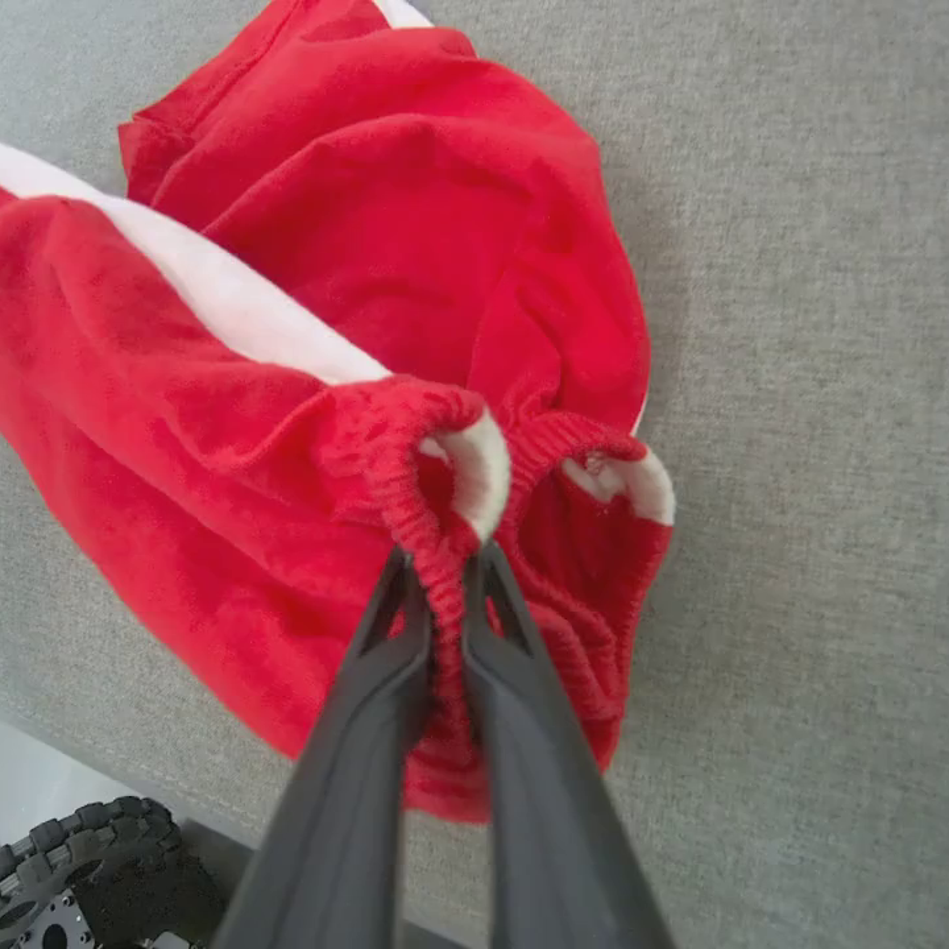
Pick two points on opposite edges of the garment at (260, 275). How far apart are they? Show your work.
Actual size ≈ 17.1 cm
Edge pixels: (33, 477), (498, 65)
Size in pixels = √((498 - 33)² + (477 - 65)²) = 621 px
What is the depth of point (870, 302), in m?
0.161
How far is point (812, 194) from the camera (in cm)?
17.2
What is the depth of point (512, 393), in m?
0.164
